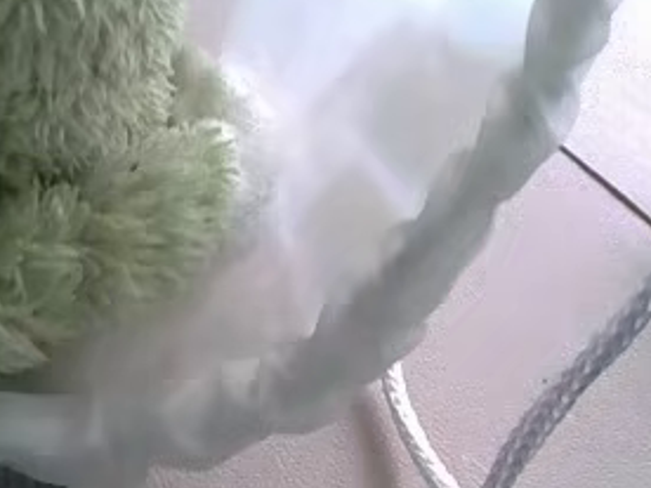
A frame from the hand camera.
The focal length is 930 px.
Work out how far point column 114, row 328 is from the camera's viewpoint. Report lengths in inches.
2.9
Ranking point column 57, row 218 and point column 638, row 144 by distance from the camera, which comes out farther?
point column 638, row 144
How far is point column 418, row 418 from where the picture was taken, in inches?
4.4
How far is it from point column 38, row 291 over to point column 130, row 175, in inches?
0.5
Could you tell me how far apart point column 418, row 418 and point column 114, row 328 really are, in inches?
1.9
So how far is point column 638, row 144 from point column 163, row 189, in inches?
4.3
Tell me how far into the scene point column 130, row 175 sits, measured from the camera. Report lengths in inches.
2.9
